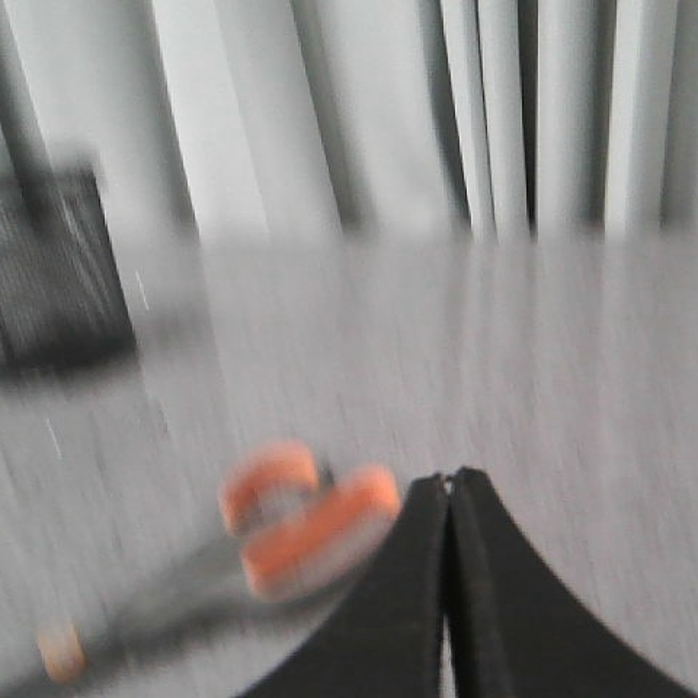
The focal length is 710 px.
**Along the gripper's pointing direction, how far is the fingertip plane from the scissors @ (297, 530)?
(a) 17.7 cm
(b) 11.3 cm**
(b)

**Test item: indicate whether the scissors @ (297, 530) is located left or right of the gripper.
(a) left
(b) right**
(a)

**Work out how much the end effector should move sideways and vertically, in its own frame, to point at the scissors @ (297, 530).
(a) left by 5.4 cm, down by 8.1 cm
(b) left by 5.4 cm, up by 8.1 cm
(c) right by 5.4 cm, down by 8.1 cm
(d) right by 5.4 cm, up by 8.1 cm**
(a)

